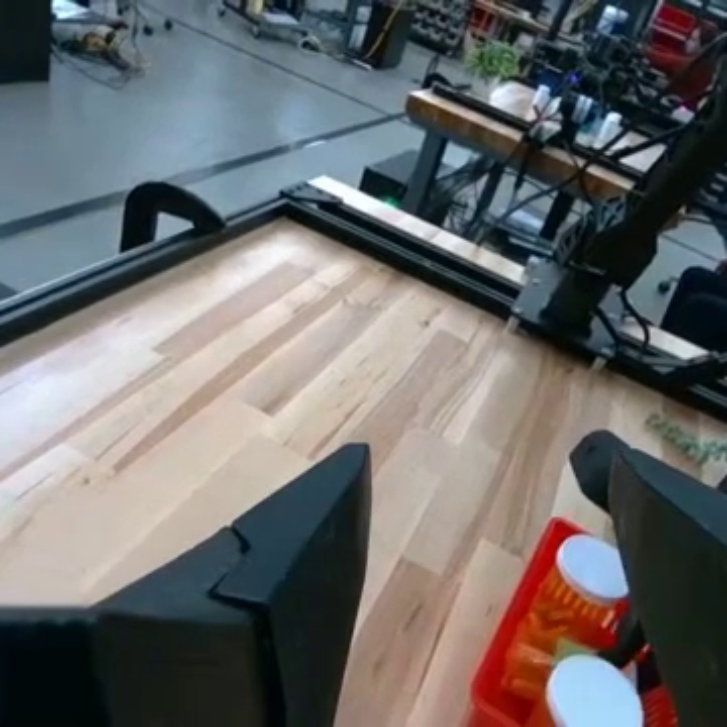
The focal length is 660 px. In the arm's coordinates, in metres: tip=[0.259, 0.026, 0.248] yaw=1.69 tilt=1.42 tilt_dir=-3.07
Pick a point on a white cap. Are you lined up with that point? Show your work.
White cap: pixel (590, 695)
Going straight down, the gripper lands: below the picture
Gap right in the picture ≈ 0.125 m
Gap up in the picture ≈ 0.106 m
Picture right, in the arm's axes = (cos(yaw), sin(yaw)) = (cos(1.69), sin(1.69)) = (-0.119, 0.993)
Picture up, in the arm's axes = (-sin(yaw), cos(yaw)) = (-0.993, -0.119)
Move = gap right × picture right + gap up × picture up = 0.125 × (-0.119, 0.993) + 0.106 × (-0.993, -0.119) = (-0.120, 0.112) m
New position = tip + move = (0.259, 0.026) + (-0.120, 0.112) = (0.139, 0.138) m
Length of the move = √((-0.120)² + 0.112²) = 0.164 m
Lined up (within 0.02 m)? 0.164 ≥ 0.02, so no
